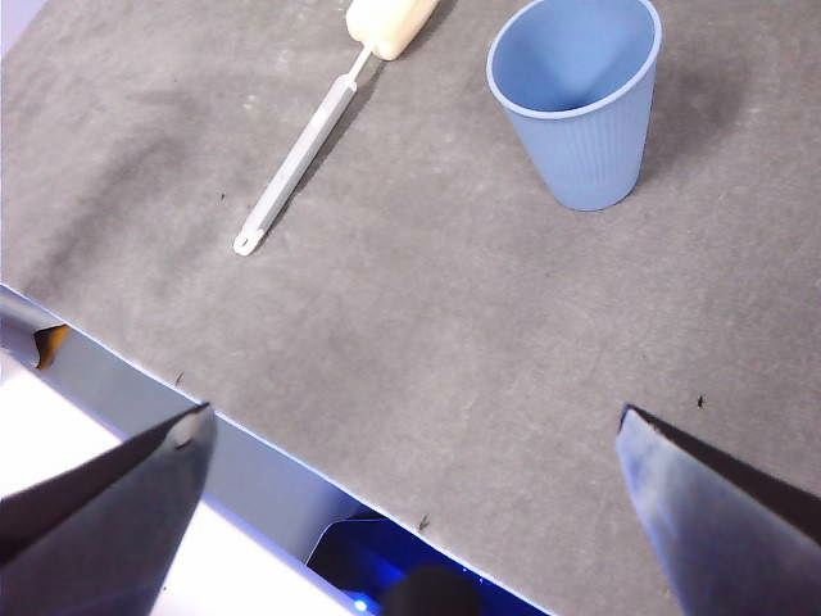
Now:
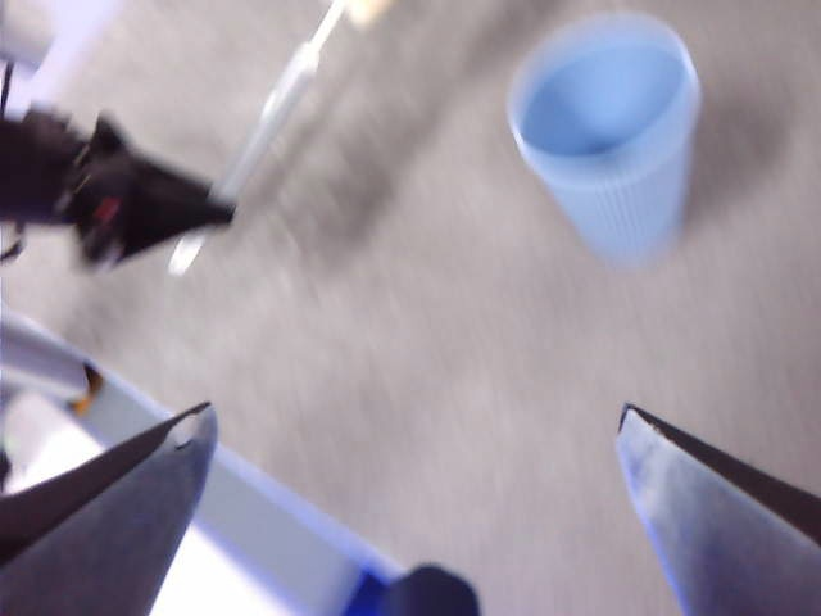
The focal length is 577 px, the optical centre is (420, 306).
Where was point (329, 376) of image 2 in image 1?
[297, 323]
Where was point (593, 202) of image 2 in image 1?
[563, 148]
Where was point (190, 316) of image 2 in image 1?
[154, 264]
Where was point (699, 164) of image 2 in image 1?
[661, 128]
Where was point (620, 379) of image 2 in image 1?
[580, 324]
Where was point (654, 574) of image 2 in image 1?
[606, 500]
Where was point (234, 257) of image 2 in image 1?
[201, 207]
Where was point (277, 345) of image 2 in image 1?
[245, 294]
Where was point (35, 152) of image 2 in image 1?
moved
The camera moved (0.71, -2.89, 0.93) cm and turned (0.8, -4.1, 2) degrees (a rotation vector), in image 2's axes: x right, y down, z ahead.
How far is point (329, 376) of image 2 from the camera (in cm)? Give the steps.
In image 1: (297, 323)
Lens distortion: small
Without the rotation = (297, 323) rotated by (-0.8, 4.1, -2) degrees = (340, 334)
Shift in y = 334 − 376 = -42 px
Pixels from centre = 334 − 306 = 28 px
Depth = (focal length × move down − pixels from centre × move ahead) ÷ shift = (577 × (-2.89) − 28 × 0.93) ÷ (-42) = (-1667.53 − 26.04) ÷ (-42) = -1693.57 ÷ (-42) = 40.3 cm
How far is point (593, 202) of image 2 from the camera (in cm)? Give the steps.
In image 1: (563, 148)
Lens distortion: small
Without the rotation = (563, 148) rotated by (-0.8, 4.1, -2) degrees = (601, 148)
Shift in y = 148 − 202 = -54 px
Pixels from centre = 148 − 306 = -158 px
Depth = (focal length × move down − pixels from centre × move ahead) ÷ shift = (577 × (-2.89) − (-158) × 0.93) ÷ (-54) = (-1667.53 − (-146.94)) ÷ (-54) = -1520.59 ÷ (-54) = 28.2 cm
